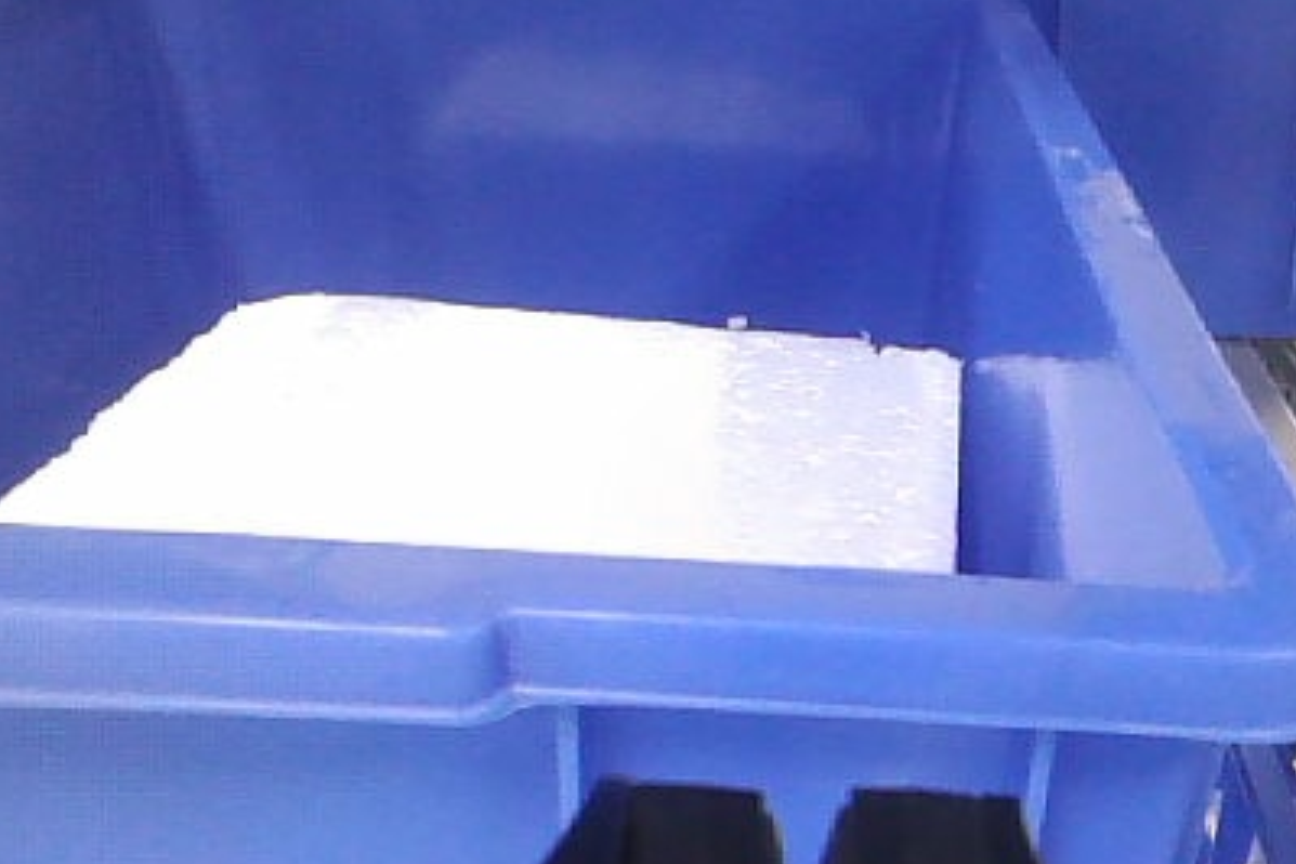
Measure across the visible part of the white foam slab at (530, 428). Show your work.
True span ≈ 24.2 cm
Endpoints: (115, 405), (955, 453)
Span in pixels = √((955 - 115)² + (453 - 405)²) = 841 px
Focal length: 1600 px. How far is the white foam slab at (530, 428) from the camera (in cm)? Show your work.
Distance = focal length · true span / span in pixels = 1600 · 24.2 / 841 = 46.0 cm
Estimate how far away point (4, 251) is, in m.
0.500
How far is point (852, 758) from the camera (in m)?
0.228
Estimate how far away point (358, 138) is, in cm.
63.6
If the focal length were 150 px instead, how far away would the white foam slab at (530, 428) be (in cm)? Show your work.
Distance = focal length · true span / span in pixels = 150 · 24.2 / 841 = 4.3 cm
